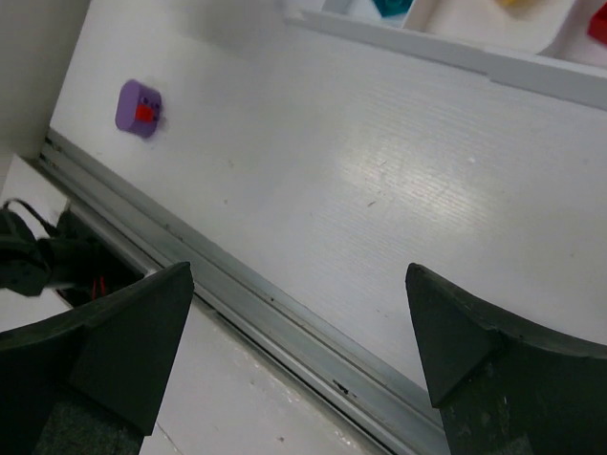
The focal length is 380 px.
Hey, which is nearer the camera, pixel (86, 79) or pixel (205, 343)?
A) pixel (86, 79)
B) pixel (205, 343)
B
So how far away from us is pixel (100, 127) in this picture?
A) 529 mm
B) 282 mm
A
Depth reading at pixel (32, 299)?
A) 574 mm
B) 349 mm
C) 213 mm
A
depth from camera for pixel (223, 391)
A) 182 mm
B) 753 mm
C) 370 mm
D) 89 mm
C
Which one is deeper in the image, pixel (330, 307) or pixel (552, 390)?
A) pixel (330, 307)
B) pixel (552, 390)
A
